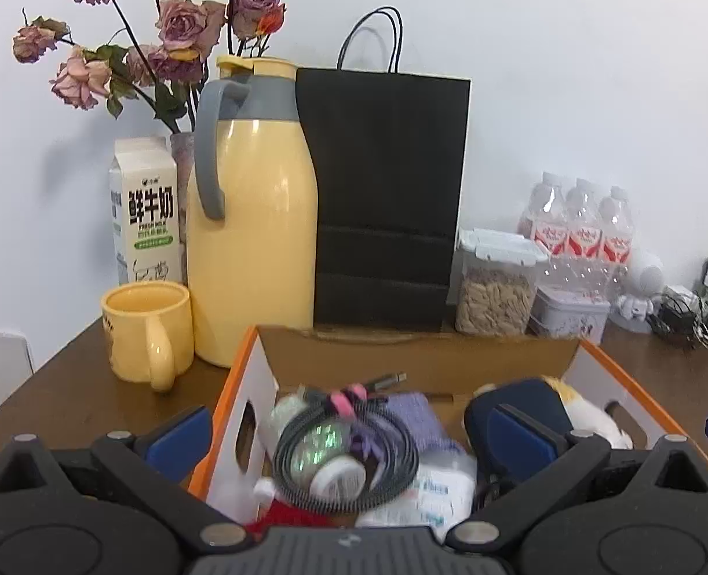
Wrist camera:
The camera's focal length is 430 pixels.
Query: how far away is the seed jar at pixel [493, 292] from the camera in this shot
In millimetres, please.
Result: Roughly 533mm
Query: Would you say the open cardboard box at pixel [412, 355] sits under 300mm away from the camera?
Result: No
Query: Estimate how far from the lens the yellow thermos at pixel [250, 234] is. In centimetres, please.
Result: Roughly 39.3cm
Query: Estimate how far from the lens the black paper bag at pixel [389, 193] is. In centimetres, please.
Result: Roughly 52.2cm
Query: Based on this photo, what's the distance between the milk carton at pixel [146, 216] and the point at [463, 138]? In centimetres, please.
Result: Roughly 38.9cm
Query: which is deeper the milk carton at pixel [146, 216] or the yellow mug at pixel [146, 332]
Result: The milk carton
